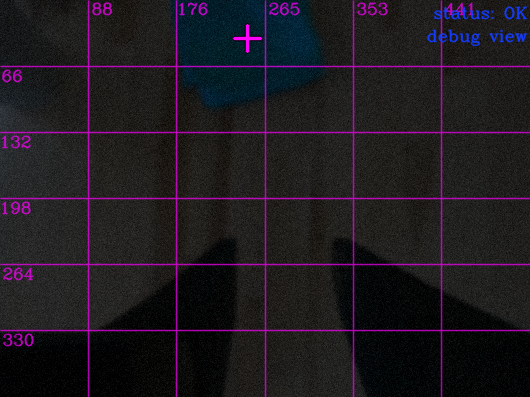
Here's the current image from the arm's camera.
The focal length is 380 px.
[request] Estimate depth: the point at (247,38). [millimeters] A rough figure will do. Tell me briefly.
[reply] Depth: 405 millimeters.
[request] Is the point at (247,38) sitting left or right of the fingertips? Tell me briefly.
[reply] Hmm, left.
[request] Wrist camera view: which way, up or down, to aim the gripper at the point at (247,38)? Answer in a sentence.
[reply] It has to go up to point at the point at (247,38).
